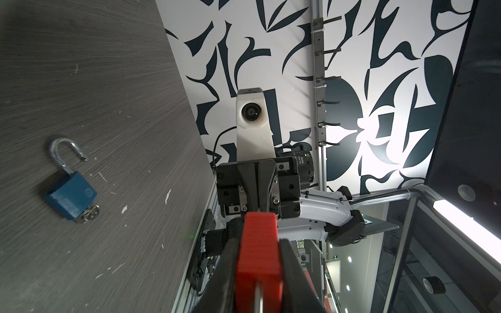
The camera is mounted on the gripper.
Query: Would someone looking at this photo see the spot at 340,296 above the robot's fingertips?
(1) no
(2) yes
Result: 1
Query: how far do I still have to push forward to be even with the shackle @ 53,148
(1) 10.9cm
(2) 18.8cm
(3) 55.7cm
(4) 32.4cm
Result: 1
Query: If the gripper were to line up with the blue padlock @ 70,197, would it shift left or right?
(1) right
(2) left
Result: 2
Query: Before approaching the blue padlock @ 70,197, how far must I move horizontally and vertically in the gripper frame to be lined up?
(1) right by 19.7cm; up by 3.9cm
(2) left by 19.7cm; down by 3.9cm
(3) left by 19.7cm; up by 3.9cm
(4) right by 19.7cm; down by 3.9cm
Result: 2
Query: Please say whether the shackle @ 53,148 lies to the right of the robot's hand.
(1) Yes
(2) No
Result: 2
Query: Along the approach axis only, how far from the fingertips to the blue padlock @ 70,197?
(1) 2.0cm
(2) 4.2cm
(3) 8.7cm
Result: 3
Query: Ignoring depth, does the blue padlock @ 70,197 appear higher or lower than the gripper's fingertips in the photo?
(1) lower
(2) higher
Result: 2
